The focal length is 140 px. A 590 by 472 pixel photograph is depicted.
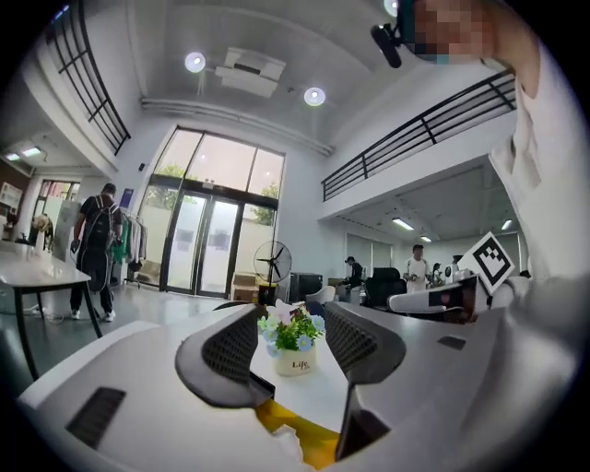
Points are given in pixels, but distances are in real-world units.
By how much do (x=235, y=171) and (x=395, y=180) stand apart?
145.43 inches

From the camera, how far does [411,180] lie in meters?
1.70

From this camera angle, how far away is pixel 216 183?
124.57 inches

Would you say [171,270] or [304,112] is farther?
[304,112]

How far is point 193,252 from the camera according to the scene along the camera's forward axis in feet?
9.13

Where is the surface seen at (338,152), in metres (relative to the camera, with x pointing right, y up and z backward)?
(1.455, 2.558, -3.760)

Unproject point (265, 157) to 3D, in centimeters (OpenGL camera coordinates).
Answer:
(-78.8, 240.6, -386.9)

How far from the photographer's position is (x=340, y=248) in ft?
13.47

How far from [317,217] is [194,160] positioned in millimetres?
3692

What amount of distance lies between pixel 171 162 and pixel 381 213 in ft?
18.64

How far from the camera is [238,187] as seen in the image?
11.173 feet

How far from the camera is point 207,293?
278.3 cm

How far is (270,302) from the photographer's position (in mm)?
2663

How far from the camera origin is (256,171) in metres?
3.70

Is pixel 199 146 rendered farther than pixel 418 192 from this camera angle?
Yes

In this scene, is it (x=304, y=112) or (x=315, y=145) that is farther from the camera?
(x=315, y=145)

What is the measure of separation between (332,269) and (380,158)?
3084 mm
